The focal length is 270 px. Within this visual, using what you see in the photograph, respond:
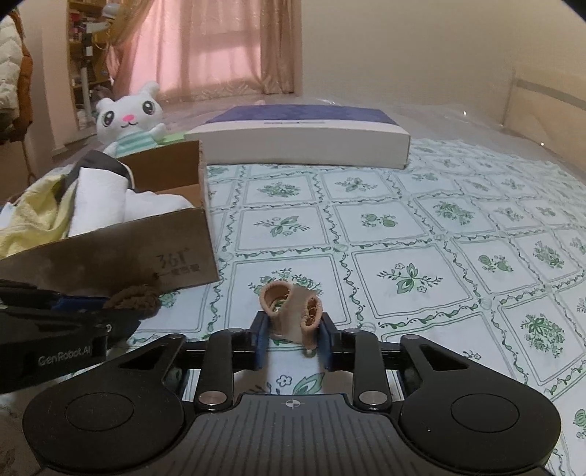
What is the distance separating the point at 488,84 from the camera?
1009mm

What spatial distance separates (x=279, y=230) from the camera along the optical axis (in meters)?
0.26

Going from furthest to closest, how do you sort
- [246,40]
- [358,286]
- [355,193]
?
[246,40], [355,193], [358,286]

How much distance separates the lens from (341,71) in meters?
1.03

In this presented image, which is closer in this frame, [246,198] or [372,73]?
[246,198]

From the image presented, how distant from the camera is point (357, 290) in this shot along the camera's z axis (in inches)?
7.72

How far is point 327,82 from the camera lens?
1059mm

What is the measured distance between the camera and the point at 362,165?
0.39 meters

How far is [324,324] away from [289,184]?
262 millimetres

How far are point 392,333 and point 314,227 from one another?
0.441ft

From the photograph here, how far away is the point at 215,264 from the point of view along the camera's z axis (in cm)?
19.6

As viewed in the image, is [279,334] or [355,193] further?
[355,193]

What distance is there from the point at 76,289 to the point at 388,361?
215 millimetres

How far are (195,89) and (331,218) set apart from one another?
190.5 cm

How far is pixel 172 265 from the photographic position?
18.3 centimetres

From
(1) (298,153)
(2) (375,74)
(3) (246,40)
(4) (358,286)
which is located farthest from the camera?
(3) (246,40)

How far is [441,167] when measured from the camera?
391 mm

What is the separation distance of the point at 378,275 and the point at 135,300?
0.18 m

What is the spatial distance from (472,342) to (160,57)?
225.1 centimetres

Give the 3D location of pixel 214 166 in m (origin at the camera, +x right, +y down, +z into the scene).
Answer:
(-0.125, -0.141, 0.418)

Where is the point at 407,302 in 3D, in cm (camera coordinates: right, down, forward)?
(8.3, 3.5, 18.2)

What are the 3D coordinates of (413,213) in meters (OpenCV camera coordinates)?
(0.133, -0.043, 0.277)

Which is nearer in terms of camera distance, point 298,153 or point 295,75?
point 298,153
